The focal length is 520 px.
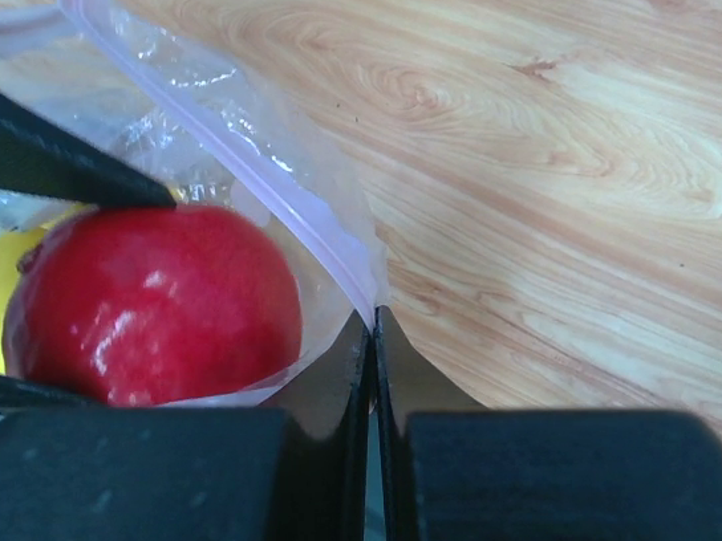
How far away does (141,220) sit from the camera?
0.129 meters

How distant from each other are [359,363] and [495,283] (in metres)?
0.194

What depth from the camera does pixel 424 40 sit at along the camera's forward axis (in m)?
0.301

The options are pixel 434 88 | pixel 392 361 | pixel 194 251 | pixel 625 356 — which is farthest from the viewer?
pixel 434 88

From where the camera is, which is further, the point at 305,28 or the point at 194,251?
the point at 305,28

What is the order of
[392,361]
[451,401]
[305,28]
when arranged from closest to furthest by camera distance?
[451,401]
[392,361]
[305,28]

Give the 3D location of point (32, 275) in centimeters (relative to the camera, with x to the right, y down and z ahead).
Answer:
(-8.1, 0.1, 12.8)

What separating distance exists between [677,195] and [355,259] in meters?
0.205

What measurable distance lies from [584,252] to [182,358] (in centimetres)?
21.9

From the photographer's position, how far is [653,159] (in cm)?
26.0

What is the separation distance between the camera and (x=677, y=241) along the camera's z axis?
25.4 centimetres

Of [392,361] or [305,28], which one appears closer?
[392,361]

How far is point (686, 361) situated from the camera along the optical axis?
0.250m

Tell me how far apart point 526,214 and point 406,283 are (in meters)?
0.077

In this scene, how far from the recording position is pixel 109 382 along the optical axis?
0.382 ft

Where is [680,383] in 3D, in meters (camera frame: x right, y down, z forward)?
(0.159, 0.057, 0.250)

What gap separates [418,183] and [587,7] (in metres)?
0.134

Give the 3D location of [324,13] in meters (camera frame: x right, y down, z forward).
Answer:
(-0.023, -0.164, 0.322)

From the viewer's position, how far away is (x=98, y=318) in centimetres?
11.7

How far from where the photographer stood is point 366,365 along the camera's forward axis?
0.366 ft

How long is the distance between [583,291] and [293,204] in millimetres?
190

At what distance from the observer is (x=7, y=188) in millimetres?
125

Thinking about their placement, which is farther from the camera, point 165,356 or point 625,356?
point 625,356
